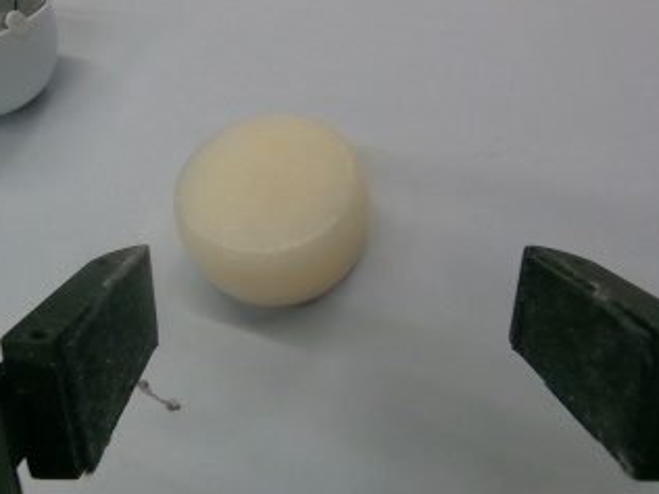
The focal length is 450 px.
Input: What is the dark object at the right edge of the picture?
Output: It is one of the gripper's jaws.
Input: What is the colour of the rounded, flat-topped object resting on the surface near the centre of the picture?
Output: The rounded object is a pale cream colour.
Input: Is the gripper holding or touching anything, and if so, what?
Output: The gripper is not holding or touching anything.
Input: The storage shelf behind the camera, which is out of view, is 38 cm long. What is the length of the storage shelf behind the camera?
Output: The storage shelf is 38 cm long.
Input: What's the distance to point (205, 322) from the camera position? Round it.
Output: 16 centimetres
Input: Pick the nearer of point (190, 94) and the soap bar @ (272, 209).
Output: The soap bar @ (272, 209)
